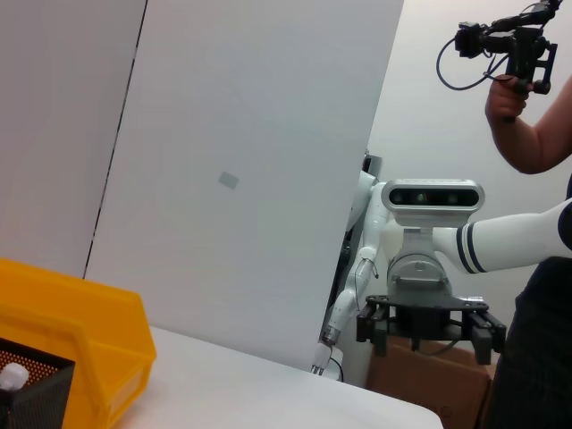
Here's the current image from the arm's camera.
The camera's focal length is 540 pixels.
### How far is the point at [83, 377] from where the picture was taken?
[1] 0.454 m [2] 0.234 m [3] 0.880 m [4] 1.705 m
[1] 0.454 m

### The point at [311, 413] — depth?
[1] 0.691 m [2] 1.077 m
[1] 0.691 m

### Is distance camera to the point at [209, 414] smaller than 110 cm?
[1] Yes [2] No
[1] Yes

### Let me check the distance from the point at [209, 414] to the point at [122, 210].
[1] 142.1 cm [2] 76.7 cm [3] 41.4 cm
[3] 41.4 cm

